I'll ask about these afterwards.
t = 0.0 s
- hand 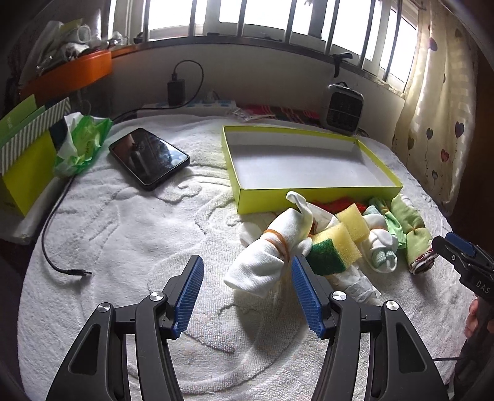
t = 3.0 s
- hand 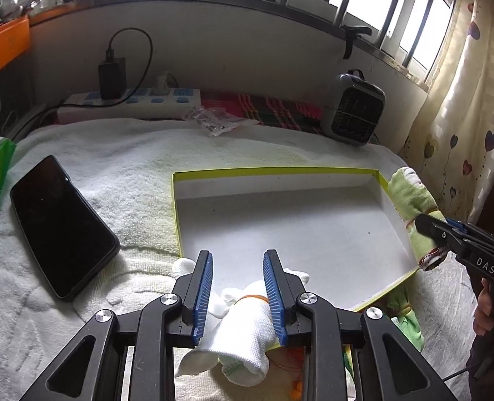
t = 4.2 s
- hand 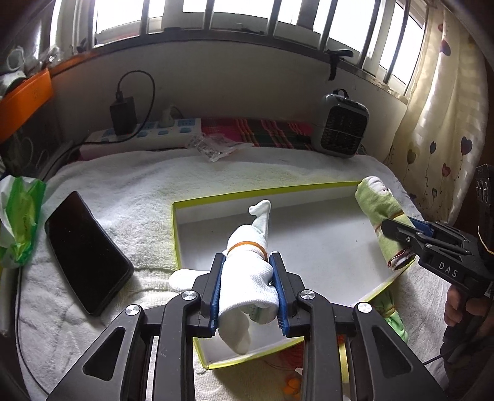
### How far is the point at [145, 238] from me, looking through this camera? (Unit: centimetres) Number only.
17.9

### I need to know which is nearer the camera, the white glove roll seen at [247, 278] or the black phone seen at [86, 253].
white glove roll

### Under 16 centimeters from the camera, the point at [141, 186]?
no

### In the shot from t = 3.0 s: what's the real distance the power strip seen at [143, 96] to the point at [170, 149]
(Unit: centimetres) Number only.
15.0

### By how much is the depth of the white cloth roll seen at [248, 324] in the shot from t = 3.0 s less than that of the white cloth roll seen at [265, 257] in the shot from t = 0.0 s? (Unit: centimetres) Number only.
4.0

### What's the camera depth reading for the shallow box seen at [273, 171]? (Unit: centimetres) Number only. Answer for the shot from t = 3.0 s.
21.9

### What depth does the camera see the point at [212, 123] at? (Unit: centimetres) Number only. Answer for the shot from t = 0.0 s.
34.8

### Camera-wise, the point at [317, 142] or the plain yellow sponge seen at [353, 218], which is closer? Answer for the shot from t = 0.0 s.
plain yellow sponge seen at [353, 218]

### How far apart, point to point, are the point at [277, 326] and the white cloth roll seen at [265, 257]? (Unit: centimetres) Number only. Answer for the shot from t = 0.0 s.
6.0

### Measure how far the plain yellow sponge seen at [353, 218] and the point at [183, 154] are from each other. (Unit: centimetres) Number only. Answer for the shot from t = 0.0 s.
22.5

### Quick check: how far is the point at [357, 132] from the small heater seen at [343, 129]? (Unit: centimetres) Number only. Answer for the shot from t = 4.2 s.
3.6

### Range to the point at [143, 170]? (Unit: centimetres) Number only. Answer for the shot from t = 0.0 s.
22.2

